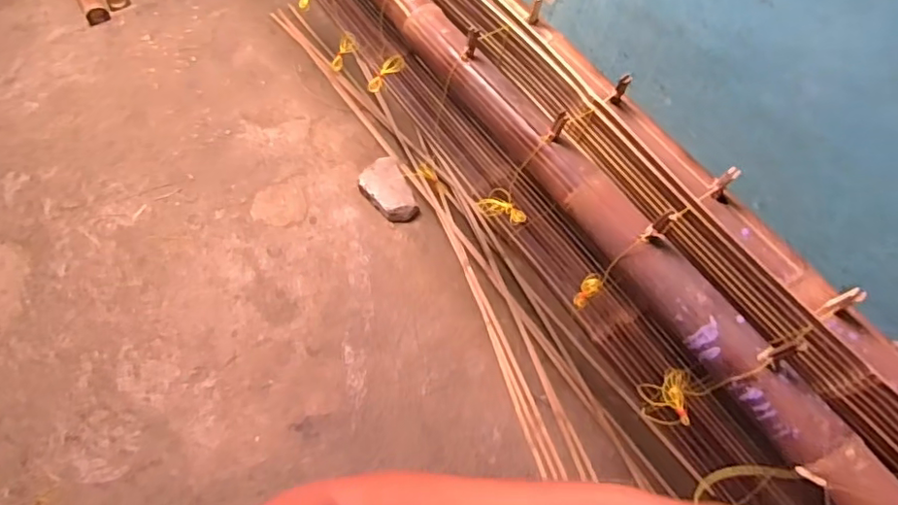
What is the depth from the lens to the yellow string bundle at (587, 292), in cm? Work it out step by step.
Edges: (573, 305), (602, 276)
Physical span across the view ≈ 6.0 cm
Span in the image = √((602 - 573)² + (305 - 276)²) = 41 px
Focal length ≈ 560 px
Distance from the camera = focal length · physical span / span in the image = 560 · 6.0 / 41 = 82.0 cm
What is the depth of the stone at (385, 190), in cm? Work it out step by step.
Edges: (372, 162), (406, 223)
Physical span across the view ≈ 20.8 cm
Span in the image = √((406 - 372)² + (223 - 162)²) = 70 px
Distance from the camera = focal length · physical span / span in the image = 560 · 20.8 / 70 = 166.4 cm
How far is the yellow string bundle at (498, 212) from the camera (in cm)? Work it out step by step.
Edges: (477, 202), (527, 218)
Physical span across the view ≈ 8.9 cm
Span in the image = √((527 - 477)² + (218 - 202)²) = 52 px
Distance from the camera = focal length · physical span / span in the image = 560 · 8.9 / 52 = 95.8 cm
